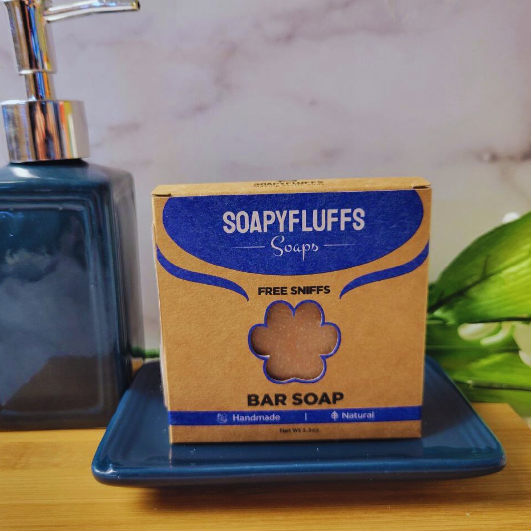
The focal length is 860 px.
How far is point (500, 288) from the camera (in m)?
0.34
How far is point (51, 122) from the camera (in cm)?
28.6
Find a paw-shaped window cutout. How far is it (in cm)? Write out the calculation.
Pixel: (294, 342)
Edges: (249, 345), (340, 339)
Apparent size = sqrt((340 - 249)^2 + (345 - 339)^2) = 91 px
Physical size ≈ 2.9 cm
Depth = focal length * physical size / apparent size = 860 * 2.9 / 91 = 27.4 cm
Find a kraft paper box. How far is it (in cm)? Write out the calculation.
Pixel: (293, 309)
Edges: (163, 340), (427, 273)
Apparent size = sqrt((427 - 163)^2 + (340 - 273)^2) = 272 px
Physical size ≈ 8.4 cm
Depth = focal length * physical size / apparent size = 860 * 8.4 / 272 = 26.6 cm
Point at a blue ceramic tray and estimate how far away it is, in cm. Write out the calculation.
Pixel: (293, 460)
Edges: (99, 447), (497, 444)
Apparent size = sqrt((497 - 99)^2 + (447 - 444)^2) = 398 px
Physical size ≈ 12.5 cm
Depth = focal length * physical size / apparent size = 860 * 12.5 / 398 = 27.0 cm
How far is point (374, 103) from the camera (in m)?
0.33
